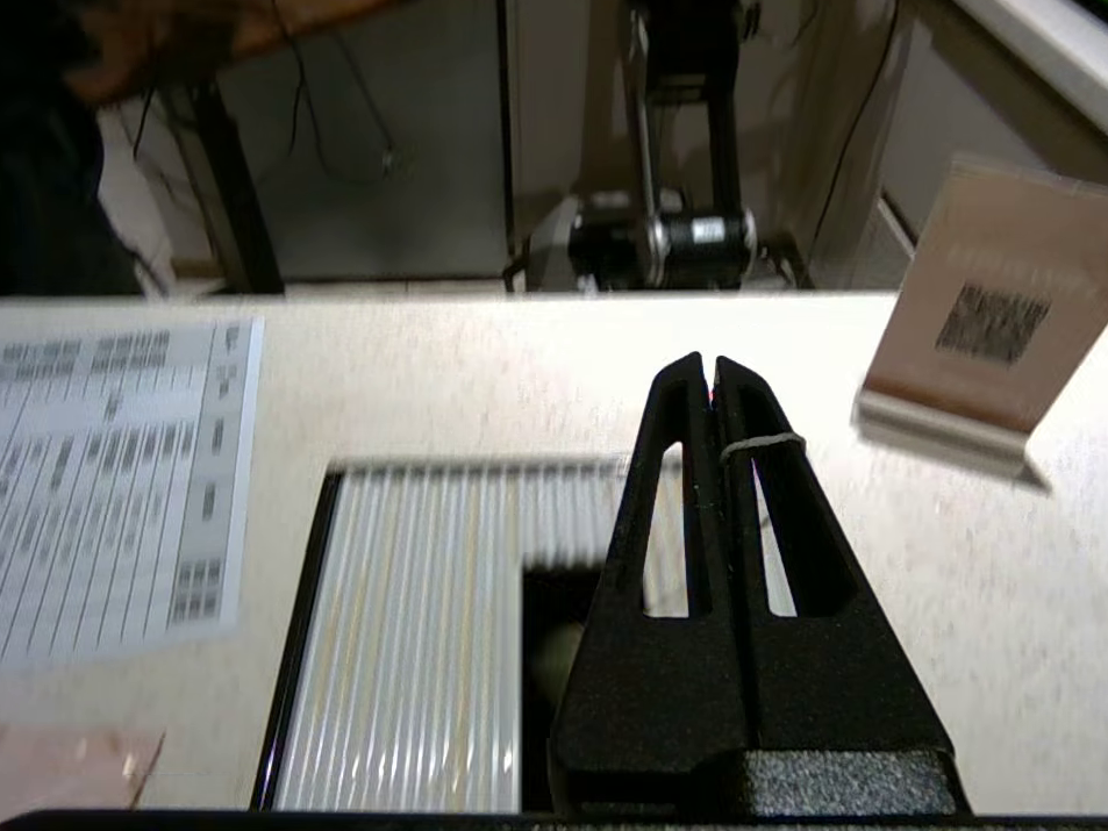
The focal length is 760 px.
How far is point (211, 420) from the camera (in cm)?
39.1
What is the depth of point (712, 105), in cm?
123.5
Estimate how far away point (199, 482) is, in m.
0.364
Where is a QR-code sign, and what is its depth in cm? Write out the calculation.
Position in the image: (996, 317)
Opposite edges: (949, 315), (1033, 334)
Apparent size = √((1033 − 949)² + (334 − 315)²) = 86 px
Physical size ≈ 4.3 cm
Depth = focal length × physical size / apparent size = 760 × 4.3 / 86 = 38.0 cm
